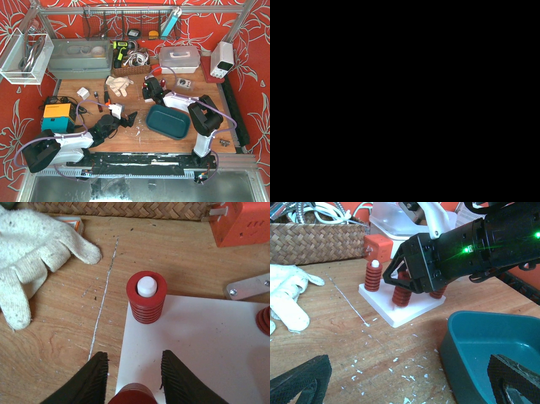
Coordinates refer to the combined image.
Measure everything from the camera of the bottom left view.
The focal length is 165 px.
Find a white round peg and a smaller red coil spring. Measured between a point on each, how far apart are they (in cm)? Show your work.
White round peg: at (147, 286), depth ≈ 11.1 cm
Smaller red coil spring: at (147, 304), depth ≈ 11.5 cm
Difference in the image plane ≈ 1.2 cm
Depth difference = 11.5 - 11.1 = 0.4 cm
Distance = √(difference in the image plane² + depth difference²) = √(1.2² + 0.4²) = 1.3 cm
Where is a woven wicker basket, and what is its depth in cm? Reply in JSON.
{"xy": [126, 208], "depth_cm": 20.8}
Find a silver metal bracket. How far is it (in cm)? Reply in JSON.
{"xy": [249, 286], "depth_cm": 17.6}
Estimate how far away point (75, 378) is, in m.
0.063
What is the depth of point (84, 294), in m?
0.194
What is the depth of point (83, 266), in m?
0.209
